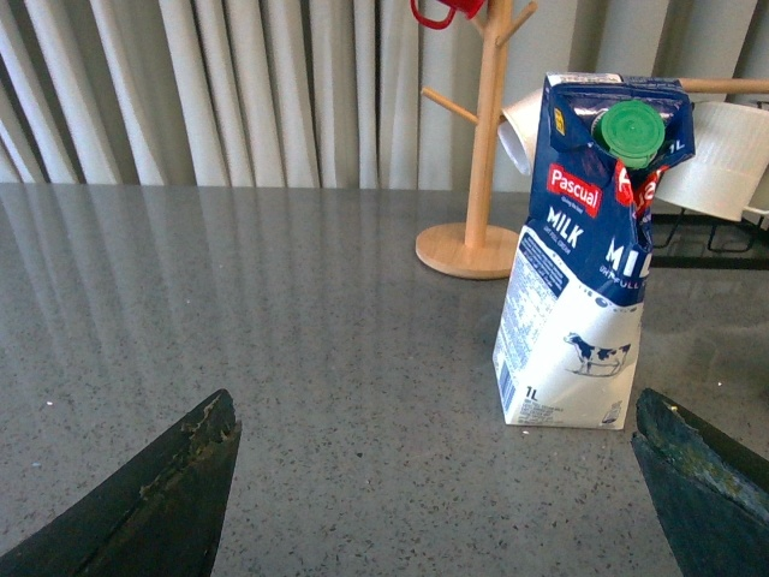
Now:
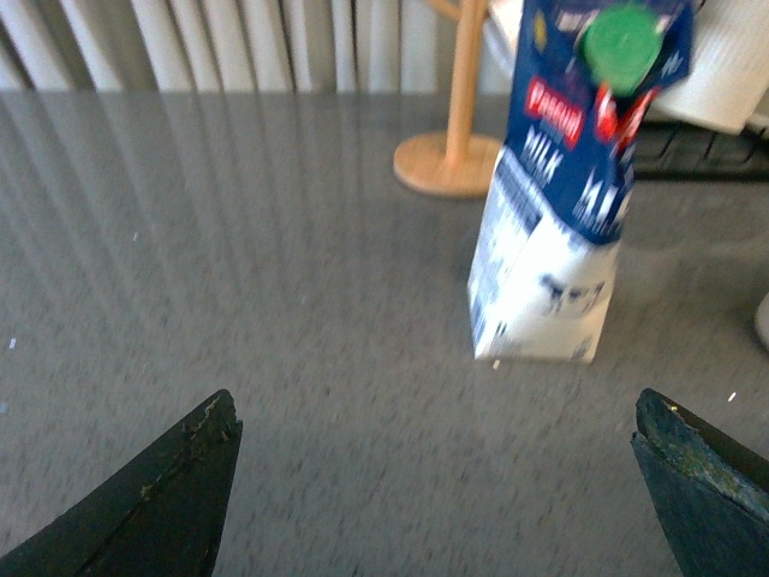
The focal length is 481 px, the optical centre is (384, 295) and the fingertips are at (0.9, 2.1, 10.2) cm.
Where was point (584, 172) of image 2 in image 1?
[606, 238]
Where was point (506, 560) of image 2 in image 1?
out of view
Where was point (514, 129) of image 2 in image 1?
[537, 206]
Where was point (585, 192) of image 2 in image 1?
[608, 256]
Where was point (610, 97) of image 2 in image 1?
[625, 172]
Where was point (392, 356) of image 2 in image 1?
[422, 422]
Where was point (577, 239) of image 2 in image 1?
[602, 301]
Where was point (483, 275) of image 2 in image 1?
[511, 342]
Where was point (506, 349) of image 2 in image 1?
[537, 413]
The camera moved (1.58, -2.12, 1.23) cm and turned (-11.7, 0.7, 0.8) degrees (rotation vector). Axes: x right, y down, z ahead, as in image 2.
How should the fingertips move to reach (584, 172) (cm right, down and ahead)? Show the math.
In image 1: (606, 238)
Lens distortion: small
Corrected for the turn = (606, 238) rotated by (11.7, -0.7, -0.8) degrees = (608, 132)
Disparity in y = 132 - 172 = -40 px
Pixels from centre = 132 - 295 = -163 px
Depth = (focal length × move down - pixels from centre × move ahead) / disparity = (481 × (-2.12) - (-163) × 1.23) / (-40) = (-1019.72 - (-200.49)) / (-40) = -819.23 / (-40) = 20.5 cm
Right of the camera = (x - centre x) × depth / focal length = (584 - 384) × 20.5 / 481 = 8.5 cm
Down from the camera = (y - centre y) × depth / focal length = (172 - 295) × 20.5 / 481 = -5.2 cm
From the fingertips = (right, down, depth) - fingertips = (8.5, -5.2, 20.5) - (0.9, 2.1, 10.2) = (7.6, -7.3, 10.3) cm
Would closing now pinch that exact spot? no
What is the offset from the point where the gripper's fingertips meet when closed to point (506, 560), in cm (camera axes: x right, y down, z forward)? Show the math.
In image 1: out of view, so can't triangulate
Depth by eye ≈ 21.3 cm
Right of the camera ≈ 5.5 cm
Down from the camera ≈ 11.9 cm
From the fingertips = (right, down, depth) - fingertips = (5.5, 11.9, 21.3) - (0.9, 2.1, 10.2) = (4.6, 9.8, 11.1) cm
Would closing now pinch that exact spot? no
